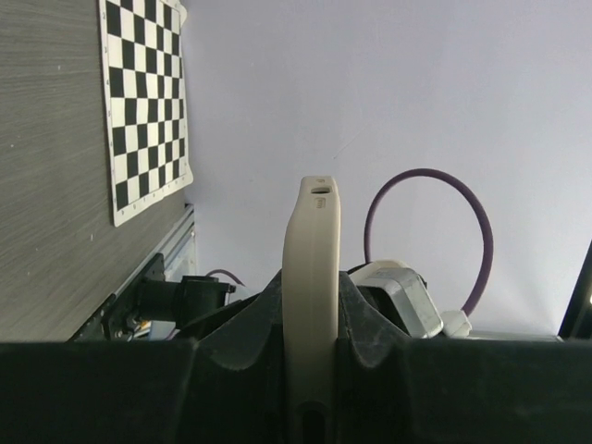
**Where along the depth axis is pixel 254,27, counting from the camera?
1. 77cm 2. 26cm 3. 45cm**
1. 77cm

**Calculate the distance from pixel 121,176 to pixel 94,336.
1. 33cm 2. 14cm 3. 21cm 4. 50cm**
3. 21cm

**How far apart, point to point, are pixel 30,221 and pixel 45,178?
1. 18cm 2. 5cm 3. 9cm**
2. 5cm

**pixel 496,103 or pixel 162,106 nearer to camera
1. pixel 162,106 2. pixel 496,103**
1. pixel 162,106

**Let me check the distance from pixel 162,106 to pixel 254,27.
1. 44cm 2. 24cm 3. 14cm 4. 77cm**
2. 24cm

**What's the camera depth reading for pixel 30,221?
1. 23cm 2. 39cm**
2. 39cm

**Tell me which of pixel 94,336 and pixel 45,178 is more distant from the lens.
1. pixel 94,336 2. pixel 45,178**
1. pixel 94,336

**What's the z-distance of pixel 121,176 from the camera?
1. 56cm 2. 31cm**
1. 56cm

